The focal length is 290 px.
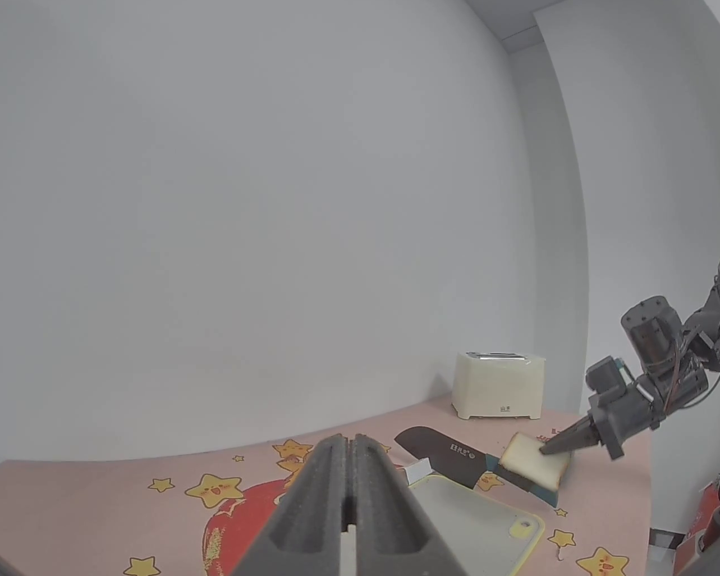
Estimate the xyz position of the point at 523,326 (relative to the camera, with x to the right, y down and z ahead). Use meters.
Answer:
(0.821, 0.190, 1.362)

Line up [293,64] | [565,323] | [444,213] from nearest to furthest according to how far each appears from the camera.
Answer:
[293,64]
[444,213]
[565,323]

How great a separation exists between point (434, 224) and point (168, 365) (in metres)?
0.776

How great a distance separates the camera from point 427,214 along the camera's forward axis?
84.7 centimetres

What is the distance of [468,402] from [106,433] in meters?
0.763

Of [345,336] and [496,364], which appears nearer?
[345,336]

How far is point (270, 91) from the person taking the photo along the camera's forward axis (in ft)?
1.725

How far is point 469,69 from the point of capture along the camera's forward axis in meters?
1.165

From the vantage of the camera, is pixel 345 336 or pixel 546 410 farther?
pixel 546 410

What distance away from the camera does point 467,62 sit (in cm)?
116.1

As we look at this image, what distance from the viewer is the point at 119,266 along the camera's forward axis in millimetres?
361

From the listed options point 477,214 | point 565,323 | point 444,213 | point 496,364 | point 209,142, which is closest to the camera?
point 209,142

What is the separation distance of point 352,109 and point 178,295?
59.7 centimetres

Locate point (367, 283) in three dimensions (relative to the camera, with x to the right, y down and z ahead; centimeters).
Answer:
(1.7, -1.1, 68.4)

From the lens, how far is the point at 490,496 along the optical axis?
0.363 m

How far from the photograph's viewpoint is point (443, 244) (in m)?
0.894

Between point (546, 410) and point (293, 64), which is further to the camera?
point (546, 410)

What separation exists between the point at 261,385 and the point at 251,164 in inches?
16.42

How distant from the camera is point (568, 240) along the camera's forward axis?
55.25 inches

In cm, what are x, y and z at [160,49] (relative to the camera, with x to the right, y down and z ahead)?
(-36.2, -44.9, 37.3)

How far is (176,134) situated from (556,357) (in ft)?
5.985

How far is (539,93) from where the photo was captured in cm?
151.8

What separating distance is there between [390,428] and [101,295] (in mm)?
621
